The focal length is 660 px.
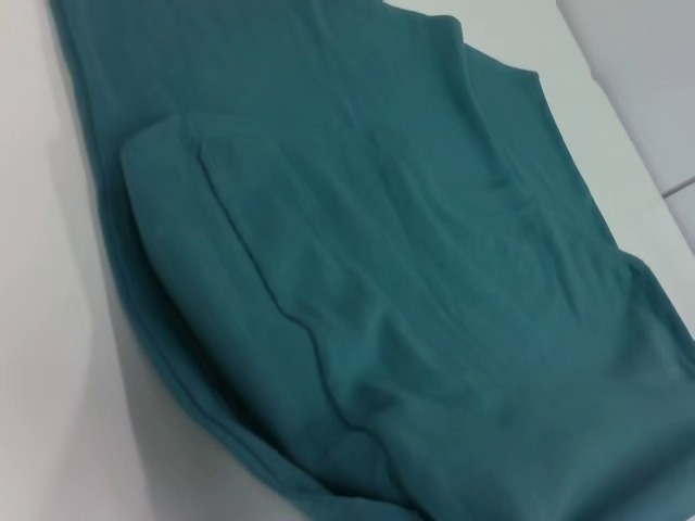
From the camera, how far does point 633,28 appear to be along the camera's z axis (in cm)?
93.8

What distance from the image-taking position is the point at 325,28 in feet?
1.447

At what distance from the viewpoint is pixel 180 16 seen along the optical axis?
0.339m

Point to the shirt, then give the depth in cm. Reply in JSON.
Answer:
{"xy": [380, 282], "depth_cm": 34.7}

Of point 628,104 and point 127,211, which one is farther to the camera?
point 628,104

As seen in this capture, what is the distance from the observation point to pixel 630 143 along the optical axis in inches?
35.96

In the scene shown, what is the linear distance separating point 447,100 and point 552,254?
0.483 ft

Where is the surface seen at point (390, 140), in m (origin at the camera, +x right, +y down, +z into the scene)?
(0.033, -0.081, 0.431)

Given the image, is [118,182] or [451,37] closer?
[118,182]

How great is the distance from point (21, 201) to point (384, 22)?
357 millimetres

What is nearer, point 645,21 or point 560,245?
point 560,245

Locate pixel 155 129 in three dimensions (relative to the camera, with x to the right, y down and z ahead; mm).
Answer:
(-81, -59, 292)

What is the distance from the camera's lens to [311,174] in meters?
0.352

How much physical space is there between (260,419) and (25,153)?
134 mm

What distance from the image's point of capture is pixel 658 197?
884 mm

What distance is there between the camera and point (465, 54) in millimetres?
600

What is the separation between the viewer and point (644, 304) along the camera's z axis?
584 millimetres

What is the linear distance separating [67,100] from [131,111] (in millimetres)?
29
